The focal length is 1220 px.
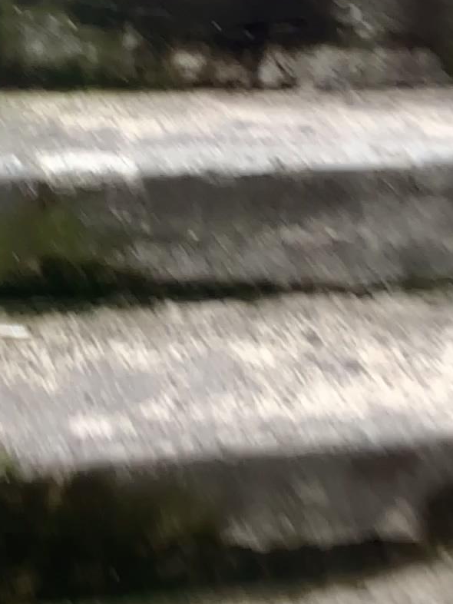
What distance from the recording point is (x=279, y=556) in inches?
48.1

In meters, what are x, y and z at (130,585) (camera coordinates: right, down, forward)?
(-0.09, 0.26, 1.18)

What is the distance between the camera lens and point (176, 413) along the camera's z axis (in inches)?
46.7

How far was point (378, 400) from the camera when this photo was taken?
126 centimetres

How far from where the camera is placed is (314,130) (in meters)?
1.47

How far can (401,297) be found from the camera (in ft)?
4.80

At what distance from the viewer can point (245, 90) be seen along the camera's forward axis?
5.23ft

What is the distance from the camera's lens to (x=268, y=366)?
1.30 meters

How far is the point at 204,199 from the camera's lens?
1378mm

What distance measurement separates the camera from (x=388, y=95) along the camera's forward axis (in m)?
1.63
